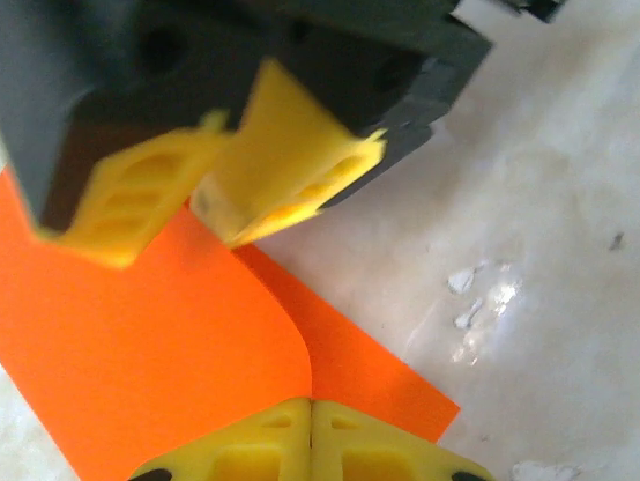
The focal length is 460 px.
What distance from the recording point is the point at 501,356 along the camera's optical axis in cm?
12.7

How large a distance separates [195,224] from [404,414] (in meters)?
0.091

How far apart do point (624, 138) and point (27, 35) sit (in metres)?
0.152

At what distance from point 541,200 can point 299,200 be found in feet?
0.251

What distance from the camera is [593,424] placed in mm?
116

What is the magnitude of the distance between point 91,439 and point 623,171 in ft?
0.623

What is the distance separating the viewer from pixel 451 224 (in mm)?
144

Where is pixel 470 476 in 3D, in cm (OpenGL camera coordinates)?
(2.1, -3.3, -6.2)

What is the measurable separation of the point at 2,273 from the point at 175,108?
0.165 metres

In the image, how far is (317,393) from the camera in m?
0.136

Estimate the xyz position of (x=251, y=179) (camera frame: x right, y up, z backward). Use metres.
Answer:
(-0.017, 0.015, -0.110)

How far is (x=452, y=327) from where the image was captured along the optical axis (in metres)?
0.134

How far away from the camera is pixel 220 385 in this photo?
0.139m

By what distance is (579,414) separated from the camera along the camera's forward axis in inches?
4.64

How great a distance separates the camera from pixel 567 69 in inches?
5.90

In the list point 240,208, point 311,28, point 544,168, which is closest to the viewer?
point 311,28

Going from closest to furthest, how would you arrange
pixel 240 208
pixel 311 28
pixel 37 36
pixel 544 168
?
1. pixel 37 36
2. pixel 311 28
3. pixel 240 208
4. pixel 544 168

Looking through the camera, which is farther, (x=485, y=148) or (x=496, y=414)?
(x=485, y=148)

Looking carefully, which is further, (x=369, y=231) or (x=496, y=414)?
(x=369, y=231)

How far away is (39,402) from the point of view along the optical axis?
6.35 inches

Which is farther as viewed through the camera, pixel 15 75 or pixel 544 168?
pixel 544 168

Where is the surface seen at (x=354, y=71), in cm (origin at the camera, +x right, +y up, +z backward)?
(0.6, 3.1, -8.4)

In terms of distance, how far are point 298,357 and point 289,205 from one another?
0.049 m
